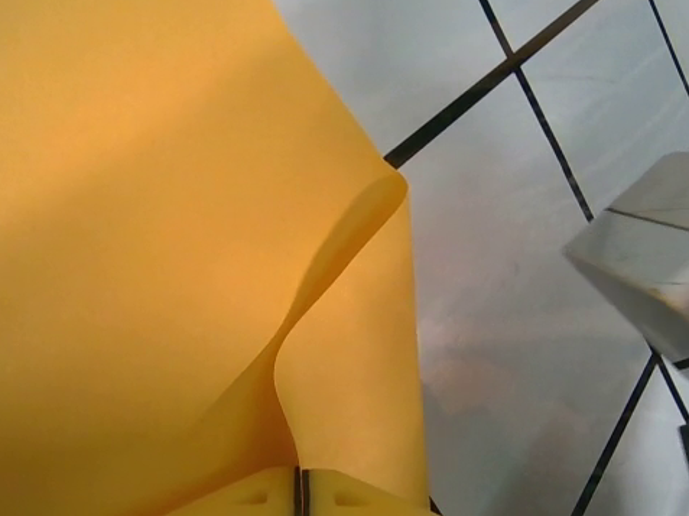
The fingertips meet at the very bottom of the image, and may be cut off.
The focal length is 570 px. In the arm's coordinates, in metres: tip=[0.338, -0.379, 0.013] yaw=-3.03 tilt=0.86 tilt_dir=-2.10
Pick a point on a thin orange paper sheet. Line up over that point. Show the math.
Thin orange paper sheet: pixel (124, 291)
Going straight down, the gripper lands at: (285, 495)
Offset right in the image ≈ -0.030 m
Offset up in the image ≈ 0.032 m
Image right, in the arm's axes = (cos(yaw), sin(yaw)) = (cos(-3.03), sin(-3.03)) = (-0.994, -0.111)
Image up, in the arm's axes = (-sin(yaw), cos(yaw)) = (0.111, -0.994)
Move = offset right × image right + offset up × image up = -0.030 × (-0.994, -0.111) + 0.032 × (0.111, -0.994) = (0.033, -0.028) m
Target = tip + move = (0.338, -0.379) + (0.033, -0.028) = (0.371, -0.407) m
Distance to move = √(0.033² + (-0.028)²) = 0.043 m
Lined up already (within 0.02 m)? 0.043 ≥ 0.02, so no
